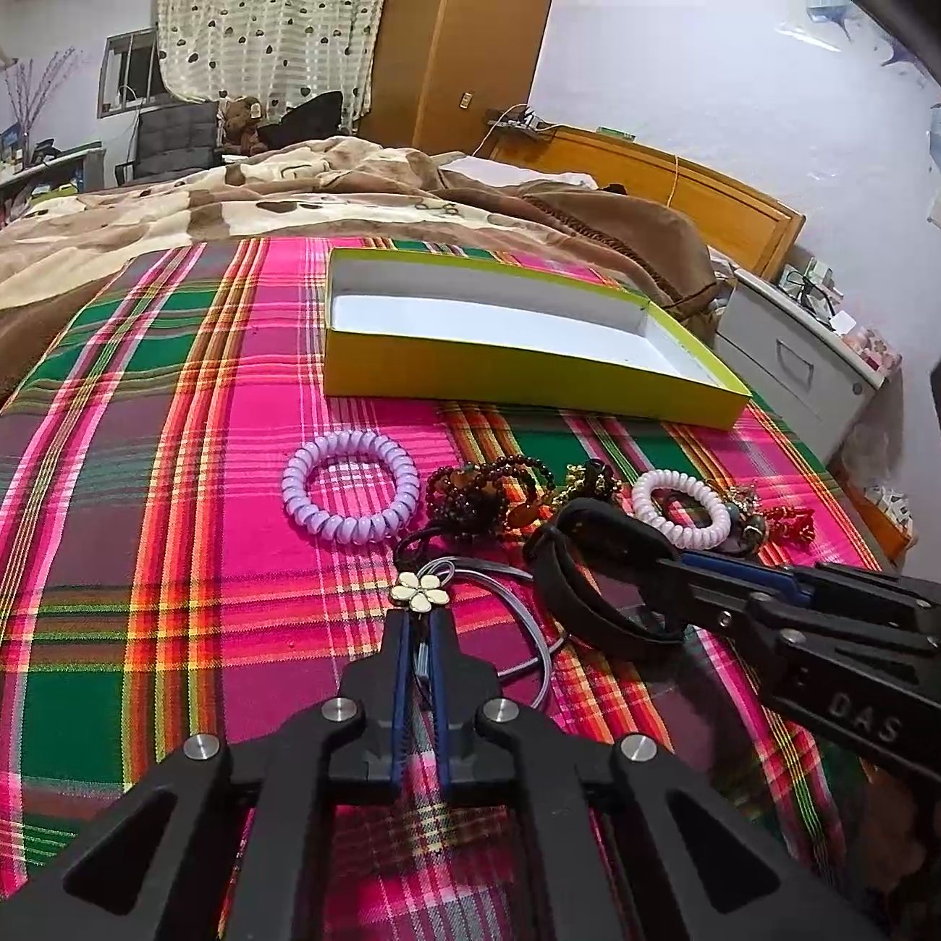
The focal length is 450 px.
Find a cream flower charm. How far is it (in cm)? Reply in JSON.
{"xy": [421, 596], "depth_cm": 12.5}
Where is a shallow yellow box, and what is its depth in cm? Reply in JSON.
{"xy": [418, 325], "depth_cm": 27.0}
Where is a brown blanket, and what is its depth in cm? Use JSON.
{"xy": [498, 220], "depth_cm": 87.7}
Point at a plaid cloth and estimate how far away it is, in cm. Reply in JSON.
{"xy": [116, 589], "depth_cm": 11.8}
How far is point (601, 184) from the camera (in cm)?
124.7
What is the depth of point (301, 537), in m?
0.147
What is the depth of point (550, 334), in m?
0.299
